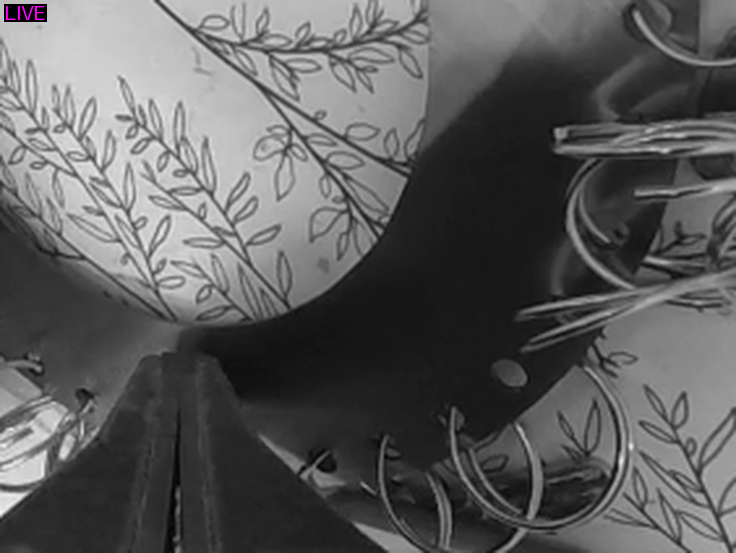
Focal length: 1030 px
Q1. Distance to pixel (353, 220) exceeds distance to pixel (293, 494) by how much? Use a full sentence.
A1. The depth gap between pixel (293, 494) and the farther pixel (353, 220) is 4.0 centimeters.

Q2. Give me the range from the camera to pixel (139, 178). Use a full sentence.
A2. The distance between the camera and pixel (139, 178) comes out to 14.6 centimeters.

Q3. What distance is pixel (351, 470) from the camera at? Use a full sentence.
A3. The z-distance from the camera to pixel (351, 470) is 15.1 centimeters.

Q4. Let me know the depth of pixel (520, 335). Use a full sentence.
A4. Pixel (520, 335) lies at roughly 12.8 centimeters from the camera.

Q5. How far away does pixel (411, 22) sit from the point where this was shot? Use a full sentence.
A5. The z-distance from the camera to pixel (411, 22) is 11.7 centimeters.

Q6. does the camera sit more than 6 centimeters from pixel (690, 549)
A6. yes

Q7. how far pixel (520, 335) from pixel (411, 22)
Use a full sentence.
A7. A straight line from pixel (520, 335) to pixel (411, 22) would be 3.9 centimeters long.

